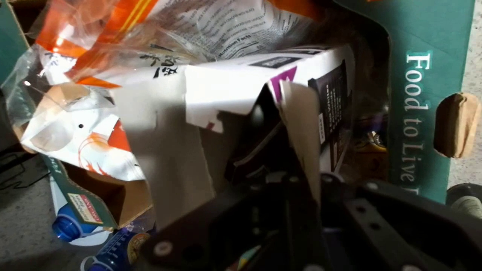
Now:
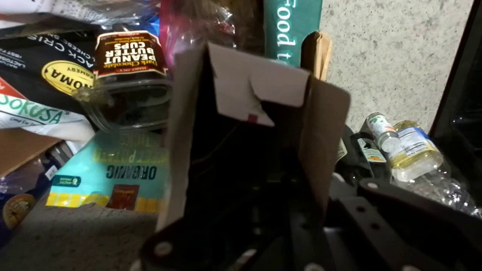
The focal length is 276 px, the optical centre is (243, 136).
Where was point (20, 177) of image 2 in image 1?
[144, 218]
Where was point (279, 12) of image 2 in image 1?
[408, 76]
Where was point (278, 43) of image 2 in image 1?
[406, 107]
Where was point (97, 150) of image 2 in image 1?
hidden
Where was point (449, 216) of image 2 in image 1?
on the gripper
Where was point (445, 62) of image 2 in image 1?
out of view
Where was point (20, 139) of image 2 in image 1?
[147, 187]
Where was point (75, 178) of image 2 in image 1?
hidden
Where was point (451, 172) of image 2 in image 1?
out of view
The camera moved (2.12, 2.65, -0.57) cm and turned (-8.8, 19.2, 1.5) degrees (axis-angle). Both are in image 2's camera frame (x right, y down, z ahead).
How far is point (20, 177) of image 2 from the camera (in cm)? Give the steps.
In image 1: (144, 218)
Lens distortion: small
Without the rotation = (144, 218) rotated by (8.8, -19.2, -1.5) degrees = (29, 189)
Disparity in y = 189 - 177 = 12 px
Pixels from centre = 189 - 136 = 53 px
Depth = (focal length · move down - pixels from centre · move ahead) / disparity = (276 · 2.65 - 53 · (-0.57)) / 12 = (731.4 - (-30.21)) / 12 = 761.61 / 12 = 63.5 cm
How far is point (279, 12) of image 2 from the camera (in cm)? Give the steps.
In image 1: (408, 76)
Lens distortion: small
Without the rotation = (408, 76) rotated by (8.8, -19.2, -1.5) degrees = (302, 37)
Disparity in y = 37 - 12 = 25 px
Pixels from centre = 37 - 136 = -99 px
Depth = (focal length · move down - pixels from centre · move ahead) / disparity = (276 · 2.65 - (-99) · (-0.57)) / 25 = (731.4 - 56.43) / 25 = 674.97 / 25 = 27.0 cm
